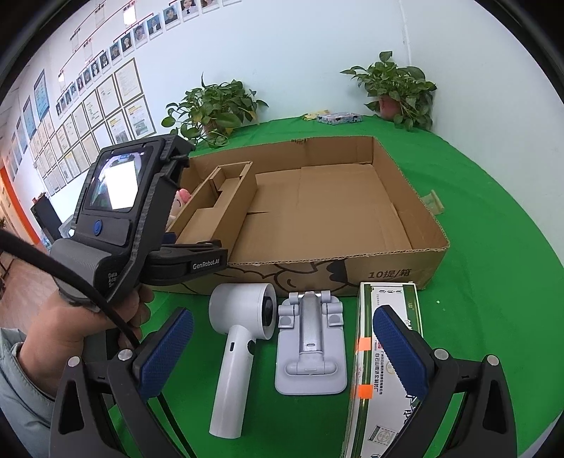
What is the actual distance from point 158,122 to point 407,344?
1.80m

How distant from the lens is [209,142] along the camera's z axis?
962 mm

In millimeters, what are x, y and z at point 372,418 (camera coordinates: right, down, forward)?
(71, 137, 119)

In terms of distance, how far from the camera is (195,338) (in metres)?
0.24

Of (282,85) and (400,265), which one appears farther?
(282,85)

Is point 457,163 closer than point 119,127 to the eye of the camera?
Yes

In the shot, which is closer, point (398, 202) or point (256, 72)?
point (398, 202)

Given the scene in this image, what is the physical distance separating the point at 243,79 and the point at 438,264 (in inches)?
54.55

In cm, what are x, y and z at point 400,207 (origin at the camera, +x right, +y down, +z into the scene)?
(20.3, -6.4, 33.0)

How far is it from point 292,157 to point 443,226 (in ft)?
1.24

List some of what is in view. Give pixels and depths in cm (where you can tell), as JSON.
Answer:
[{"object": "shallow brown cardboard tray box", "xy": [353, 211], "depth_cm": 36.2}, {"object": "white handheld hair dryer", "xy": [240, 338], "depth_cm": 19.2}, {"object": "long green-and-white printed carton", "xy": [372, 408], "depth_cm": 12.6}, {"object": "grey folding phone stand", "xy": [310, 352], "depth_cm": 18.9}, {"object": "green cloth-covered table", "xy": [494, 211]}]

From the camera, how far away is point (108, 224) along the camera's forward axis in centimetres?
10.1

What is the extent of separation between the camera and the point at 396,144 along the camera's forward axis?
63.4cm

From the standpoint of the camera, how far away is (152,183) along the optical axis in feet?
0.36

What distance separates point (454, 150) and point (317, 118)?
2.312 feet

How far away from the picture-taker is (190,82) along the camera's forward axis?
1.03m

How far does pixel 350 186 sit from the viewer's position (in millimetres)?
424

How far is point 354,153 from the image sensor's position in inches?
18.80
